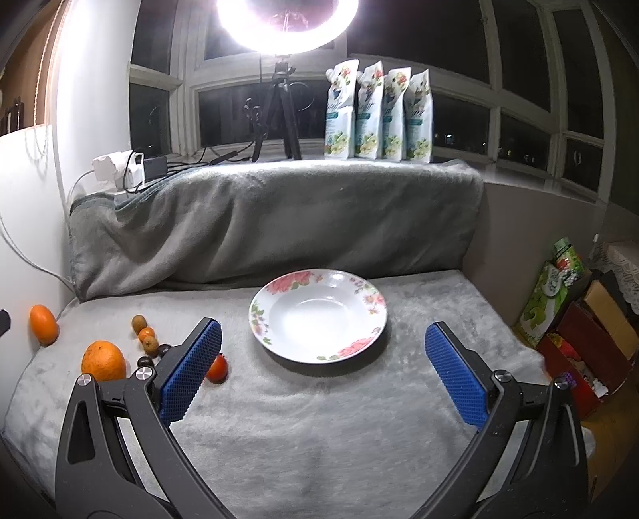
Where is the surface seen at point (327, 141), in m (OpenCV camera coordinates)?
(0.013, -0.249, 0.514)

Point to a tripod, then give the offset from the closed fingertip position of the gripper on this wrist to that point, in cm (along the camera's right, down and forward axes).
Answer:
(278, 92), offset (-8.2, -33.1, 25.0)

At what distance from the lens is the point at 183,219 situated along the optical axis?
0.352 meters

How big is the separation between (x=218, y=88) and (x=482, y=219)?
1.143m

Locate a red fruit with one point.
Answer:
[218,367]

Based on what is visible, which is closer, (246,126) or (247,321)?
(247,321)

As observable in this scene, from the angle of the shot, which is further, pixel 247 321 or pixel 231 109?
pixel 231 109

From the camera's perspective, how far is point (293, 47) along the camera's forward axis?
0.334 meters

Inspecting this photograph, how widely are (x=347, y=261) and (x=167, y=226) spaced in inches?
12.34

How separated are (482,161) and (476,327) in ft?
4.031

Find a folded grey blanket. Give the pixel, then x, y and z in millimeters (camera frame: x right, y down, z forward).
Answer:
(272, 223), at (-75, -43, 364)

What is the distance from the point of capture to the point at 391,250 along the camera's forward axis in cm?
40.9

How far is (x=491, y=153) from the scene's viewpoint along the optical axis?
1085 mm

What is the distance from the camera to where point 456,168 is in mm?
384

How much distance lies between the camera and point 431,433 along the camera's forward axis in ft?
0.573

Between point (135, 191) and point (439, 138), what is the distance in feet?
4.236

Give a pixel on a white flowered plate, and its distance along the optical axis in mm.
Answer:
(318, 314), 345 mm

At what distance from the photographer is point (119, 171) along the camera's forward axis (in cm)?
32.1

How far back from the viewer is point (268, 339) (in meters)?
0.275

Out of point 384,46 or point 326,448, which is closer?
point 326,448

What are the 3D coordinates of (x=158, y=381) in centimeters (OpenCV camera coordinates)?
(-5.6, 4.4, 6.2)
